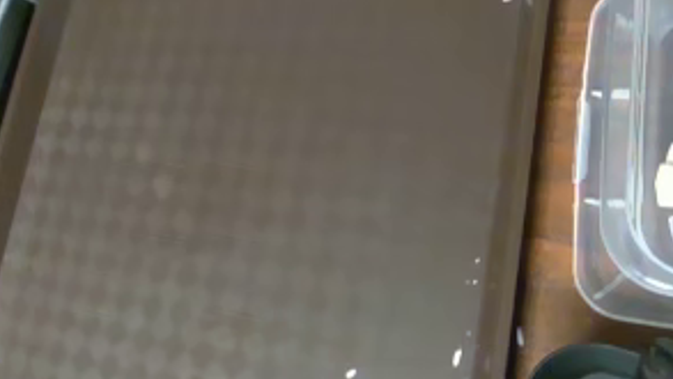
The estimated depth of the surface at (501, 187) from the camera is 0.327 m.
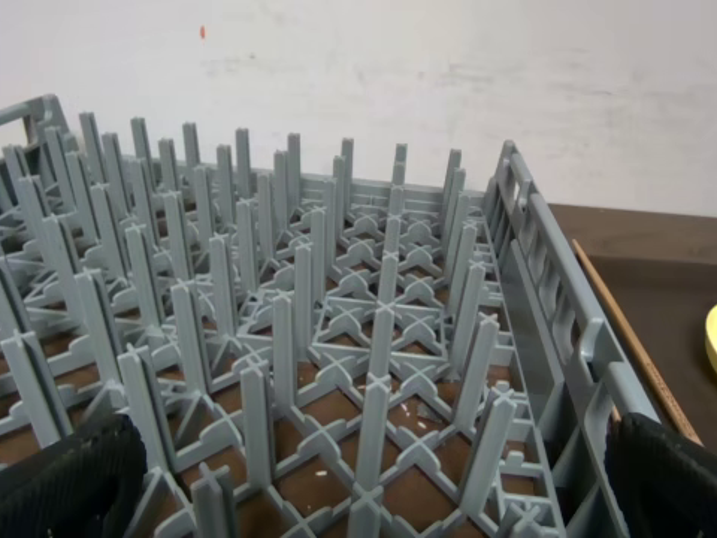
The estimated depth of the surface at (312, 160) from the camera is 0.595 m.
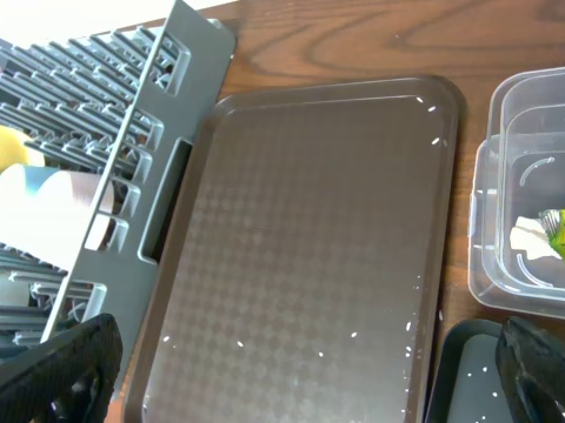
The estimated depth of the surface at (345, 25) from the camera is 0.423 m.
